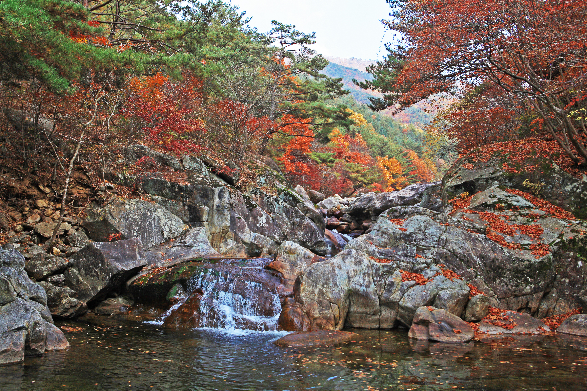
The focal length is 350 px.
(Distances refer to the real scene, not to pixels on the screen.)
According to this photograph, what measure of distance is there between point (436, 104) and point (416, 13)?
13.0 ft

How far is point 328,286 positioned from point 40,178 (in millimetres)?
9706

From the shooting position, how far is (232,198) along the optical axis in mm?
15047

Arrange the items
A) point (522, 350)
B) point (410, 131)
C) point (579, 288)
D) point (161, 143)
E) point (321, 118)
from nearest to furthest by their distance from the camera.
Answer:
point (522, 350) → point (579, 288) → point (161, 143) → point (321, 118) → point (410, 131)

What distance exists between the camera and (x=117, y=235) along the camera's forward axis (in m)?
11.1

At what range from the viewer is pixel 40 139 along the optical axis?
1123 centimetres

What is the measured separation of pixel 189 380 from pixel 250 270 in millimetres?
5055

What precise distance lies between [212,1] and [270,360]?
1229cm

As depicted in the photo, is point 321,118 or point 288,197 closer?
point 288,197

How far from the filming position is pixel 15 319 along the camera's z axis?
227 inches

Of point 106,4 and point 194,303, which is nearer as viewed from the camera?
point 194,303

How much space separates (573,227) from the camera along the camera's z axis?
31.4ft

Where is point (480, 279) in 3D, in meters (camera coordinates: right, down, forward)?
(4.94, 2.21, 9.15)

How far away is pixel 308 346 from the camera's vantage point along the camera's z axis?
708 cm

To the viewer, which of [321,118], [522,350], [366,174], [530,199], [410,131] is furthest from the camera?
[410,131]

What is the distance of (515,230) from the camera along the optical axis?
10.0 metres

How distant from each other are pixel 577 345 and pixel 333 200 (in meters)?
19.9

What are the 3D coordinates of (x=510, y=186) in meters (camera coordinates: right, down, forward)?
(7.67, -0.33, 12.21)

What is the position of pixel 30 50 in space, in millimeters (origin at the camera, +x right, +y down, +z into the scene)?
(-5916, -3262, 7785)

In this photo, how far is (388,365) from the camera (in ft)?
19.8

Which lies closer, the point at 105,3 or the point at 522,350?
the point at 522,350

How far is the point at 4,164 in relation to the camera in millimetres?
10562

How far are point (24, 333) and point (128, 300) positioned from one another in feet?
13.8
